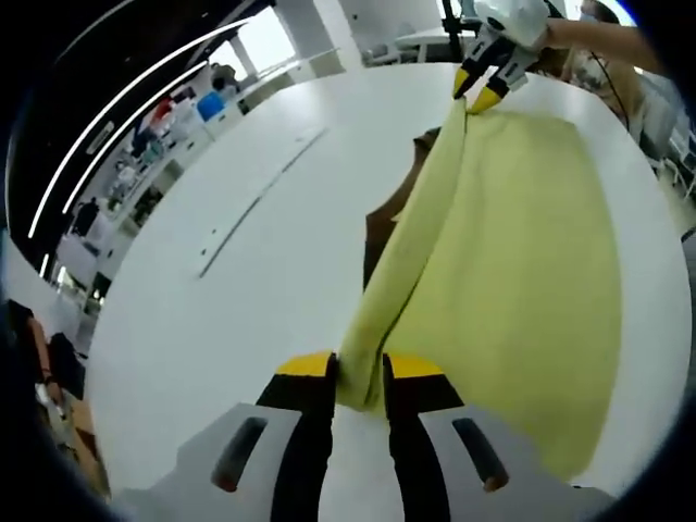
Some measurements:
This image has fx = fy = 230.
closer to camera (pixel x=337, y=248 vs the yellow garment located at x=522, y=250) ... the yellow garment located at x=522, y=250
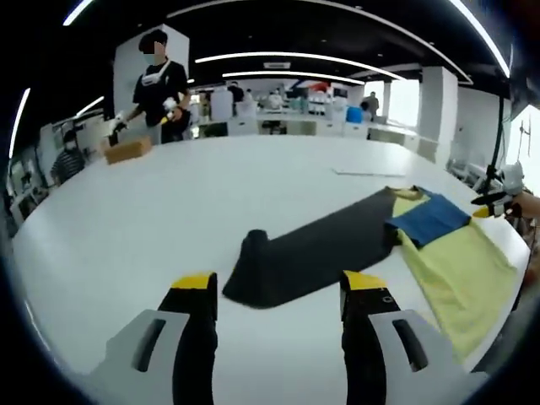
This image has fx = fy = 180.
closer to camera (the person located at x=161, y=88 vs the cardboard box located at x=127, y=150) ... the cardboard box
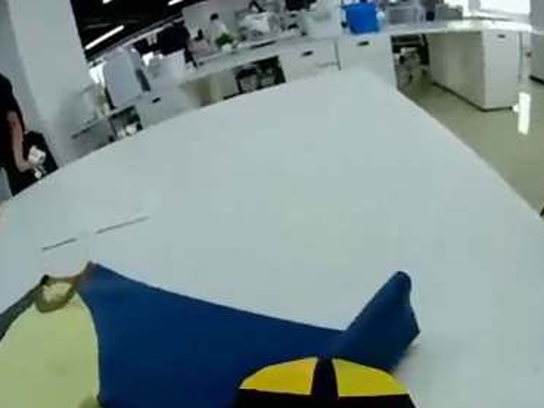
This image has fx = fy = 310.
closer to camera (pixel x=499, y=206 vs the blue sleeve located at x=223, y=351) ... the blue sleeve located at x=223, y=351
